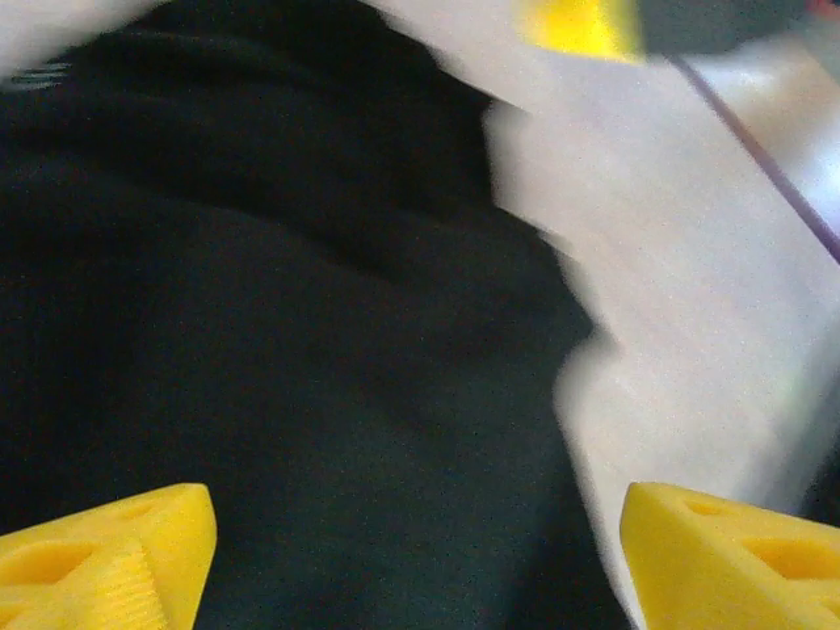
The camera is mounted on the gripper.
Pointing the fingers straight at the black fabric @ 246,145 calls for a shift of sixty-six millimetres left and forty-four millimetres up.
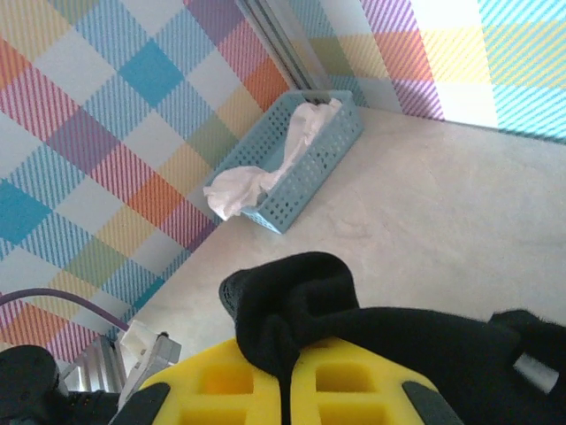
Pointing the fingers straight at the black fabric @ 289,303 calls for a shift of one millimetre right and sixteen millimetres up.
